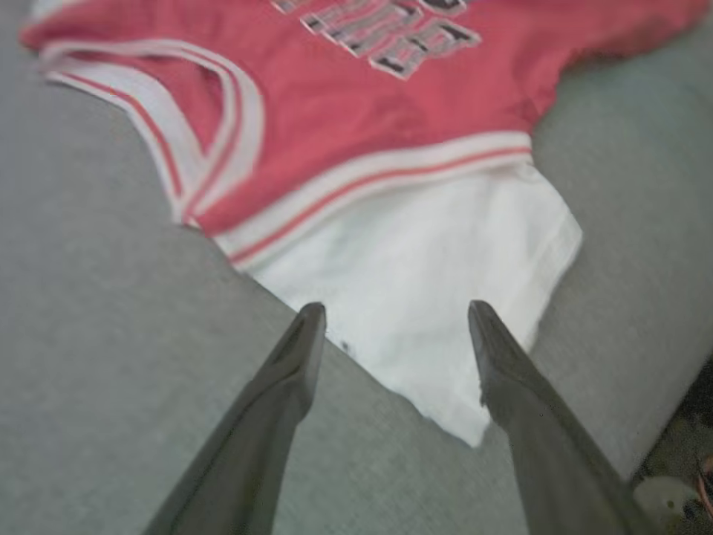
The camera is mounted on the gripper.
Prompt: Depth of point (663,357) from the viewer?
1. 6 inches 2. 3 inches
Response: 1

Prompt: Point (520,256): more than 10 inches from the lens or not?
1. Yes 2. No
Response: 2

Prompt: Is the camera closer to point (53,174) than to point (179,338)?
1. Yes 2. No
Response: 2

